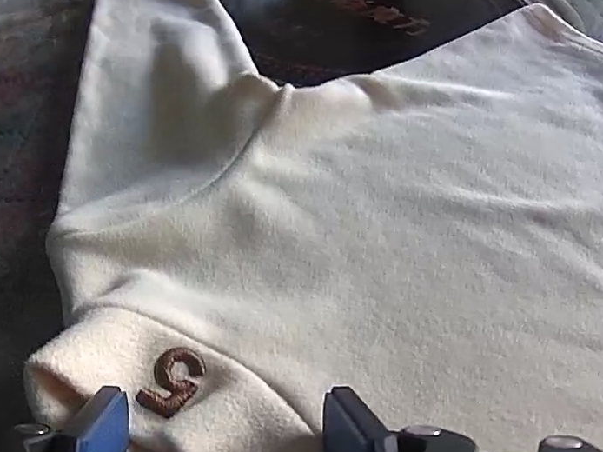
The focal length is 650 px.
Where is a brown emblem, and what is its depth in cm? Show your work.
Pixel: (175, 381)
Edges: (154, 413), (191, 350)
Apparent span = sqrt((191 - 154)^2 + (413 - 350)^2) = 73 px
Actual span ≈ 2.1 cm
Distance = focal length * actual span / apparent span = 650 * 2.1 / 73 = 18.7 cm
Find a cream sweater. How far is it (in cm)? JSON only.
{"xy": [468, 199], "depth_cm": 23.7}
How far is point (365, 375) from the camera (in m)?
0.182
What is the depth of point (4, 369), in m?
0.201
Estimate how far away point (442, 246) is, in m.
0.220
